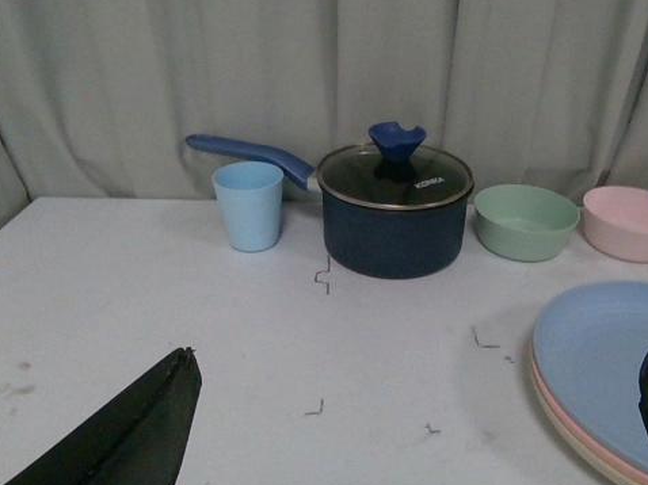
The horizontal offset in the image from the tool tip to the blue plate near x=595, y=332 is 20.2 centimeters right.
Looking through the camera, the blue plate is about 47.8 centimeters away.
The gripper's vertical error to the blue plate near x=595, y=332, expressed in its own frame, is 24.1 centimeters down.
